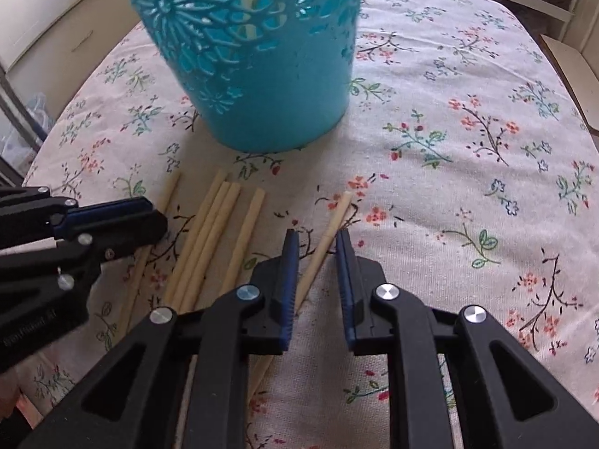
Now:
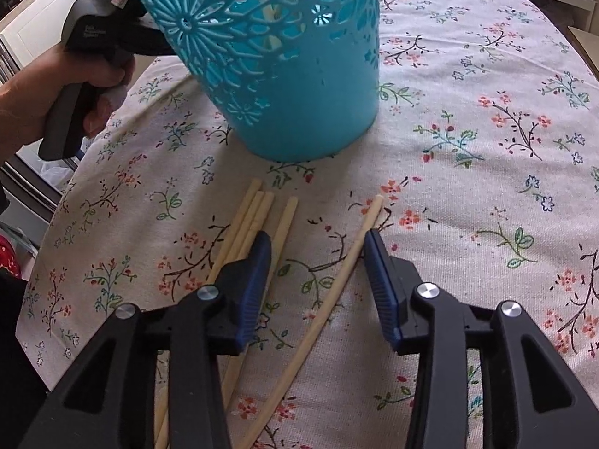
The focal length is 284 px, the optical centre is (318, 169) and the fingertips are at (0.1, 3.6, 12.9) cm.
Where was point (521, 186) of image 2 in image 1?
[487, 189]
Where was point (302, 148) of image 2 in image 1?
[270, 140]
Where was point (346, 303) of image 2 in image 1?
[313, 298]
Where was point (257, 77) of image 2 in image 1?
[232, 65]
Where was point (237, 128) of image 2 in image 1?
[206, 116]
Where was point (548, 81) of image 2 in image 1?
[519, 88]
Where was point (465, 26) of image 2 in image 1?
[440, 27]
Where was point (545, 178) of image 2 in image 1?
[511, 183]
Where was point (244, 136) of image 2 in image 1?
[212, 124]
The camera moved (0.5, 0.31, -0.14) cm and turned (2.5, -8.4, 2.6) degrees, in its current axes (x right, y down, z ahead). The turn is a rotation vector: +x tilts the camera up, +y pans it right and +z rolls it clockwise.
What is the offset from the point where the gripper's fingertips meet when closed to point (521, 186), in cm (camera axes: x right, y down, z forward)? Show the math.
Match in image 1: (487, 189)
Lens distortion: too large to triangulate
Depth ≈ 12.2 cm
Right of the camera ≈ 10.8 cm
Down from the camera ≈ 0.9 cm
From the fingertips = (right, down, depth) − fingertips = (10.8, 0.9, 12.2) − (0.1, 3.6, 12.9) = (10.7, -2.7, -0.7) cm
Would closing now pinch that exact spot? no
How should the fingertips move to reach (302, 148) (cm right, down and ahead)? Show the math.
Match in image 1: (270, 140)
Lens distortion: small
Corrected for the turn = (270, 140) rotated by (-2.5, 8.4, -2.6) degrees = (311, 154)
Shift in x = 311 − 302 = 9 px, too small to triangulate
Depth ≈ 15.4 cm
Right of the camera = (x − centre x) × depth / focal length = (302 − 318) × 15.4 / 284 = -0.9 cm
Down from the camera = (y − centre y) × depth / focal length = (148 − 169) × 15.4 / 284 = -1.1 cm
From the fingertips = (right, down, depth) − fingertips = (-0.9, -1.1, 15.4) − (0.1, 3.6, 12.9) = (-1.0, -4.7, 2.5) cm
Would closing now pinch that exact spot? no
